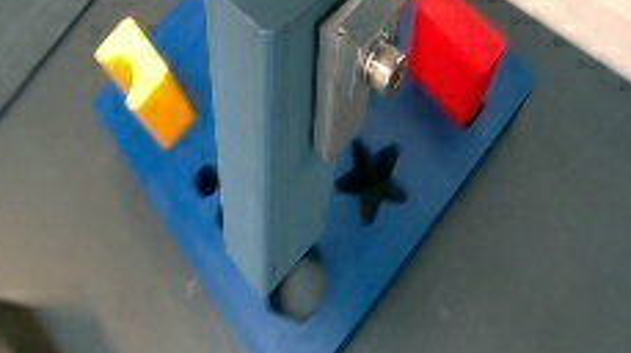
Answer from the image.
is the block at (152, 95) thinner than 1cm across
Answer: no
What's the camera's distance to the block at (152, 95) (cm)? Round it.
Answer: 27cm
